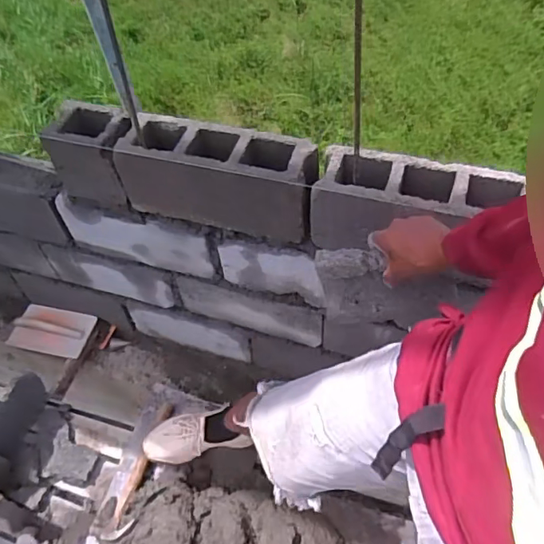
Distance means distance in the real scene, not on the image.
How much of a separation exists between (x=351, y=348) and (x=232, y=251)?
47.3 cm

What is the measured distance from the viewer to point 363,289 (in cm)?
78.6

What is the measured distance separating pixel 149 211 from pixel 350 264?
2.074ft

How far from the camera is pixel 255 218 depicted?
108.9cm

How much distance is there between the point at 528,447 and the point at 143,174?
0.932 m

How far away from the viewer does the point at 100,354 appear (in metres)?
1.840

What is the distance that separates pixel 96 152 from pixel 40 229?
513 millimetres

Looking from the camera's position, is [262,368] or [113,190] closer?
[113,190]

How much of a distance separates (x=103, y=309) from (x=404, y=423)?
4.858 ft

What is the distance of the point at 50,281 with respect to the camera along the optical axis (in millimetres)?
1771

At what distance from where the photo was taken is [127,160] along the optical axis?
3.505ft

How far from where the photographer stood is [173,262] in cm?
136.5

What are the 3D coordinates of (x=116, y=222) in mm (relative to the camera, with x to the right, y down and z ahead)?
(-395, -125, 1302)

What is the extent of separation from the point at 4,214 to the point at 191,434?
32.28 inches

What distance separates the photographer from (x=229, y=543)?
1.212 meters

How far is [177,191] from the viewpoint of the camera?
1.099 metres

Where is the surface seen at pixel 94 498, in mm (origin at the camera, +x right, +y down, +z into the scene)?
(-491, 628, 1460)

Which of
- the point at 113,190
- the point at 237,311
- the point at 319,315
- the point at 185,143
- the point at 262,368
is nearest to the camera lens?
the point at 185,143

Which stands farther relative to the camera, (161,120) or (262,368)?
(262,368)

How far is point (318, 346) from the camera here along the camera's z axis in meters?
1.477

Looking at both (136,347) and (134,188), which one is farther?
(136,347)

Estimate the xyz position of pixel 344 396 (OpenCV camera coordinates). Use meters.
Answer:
(0.093, 0.157, 0.657)

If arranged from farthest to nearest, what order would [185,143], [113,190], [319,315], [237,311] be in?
[237,311], [319,315], [113,190], [185,143]
